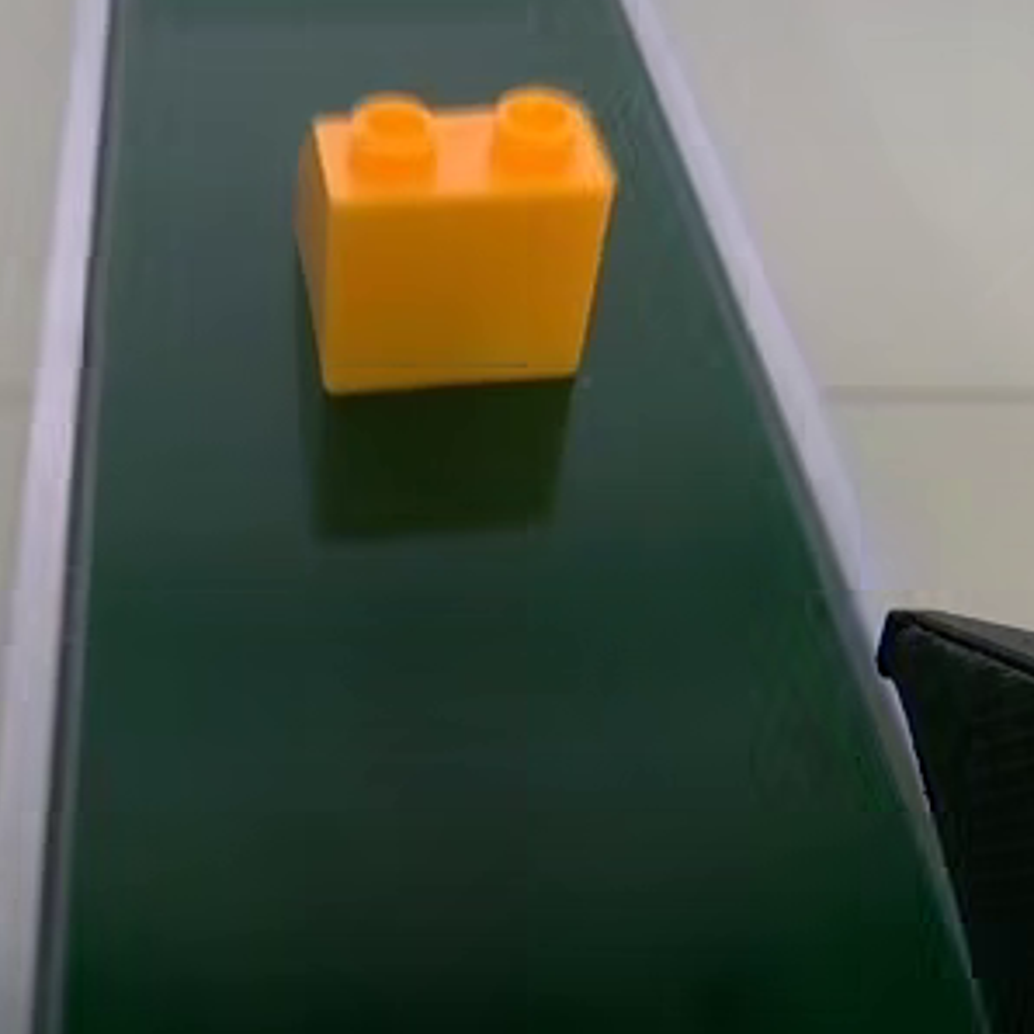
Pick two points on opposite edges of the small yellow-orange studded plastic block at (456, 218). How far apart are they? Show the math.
Actual size ~ 3.0 cm
Edges: (448, 108), (468, 384)
Size in the image = sqrt((468 - 448)**2 + (384 - 108)**2) = 277 px
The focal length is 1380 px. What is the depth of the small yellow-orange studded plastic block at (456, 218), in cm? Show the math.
Distance = focal length * actual size / size in the image = 1380 * 3.0 / 277 = 14.9 cm
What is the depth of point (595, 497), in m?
0.148
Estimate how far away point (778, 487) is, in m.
0.150
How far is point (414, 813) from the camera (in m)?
0.115
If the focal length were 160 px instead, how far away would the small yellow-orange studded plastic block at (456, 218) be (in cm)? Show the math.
Distance = focal length * actual size / size in the image = 160 * 3.0 / 277 = 1.7 cm
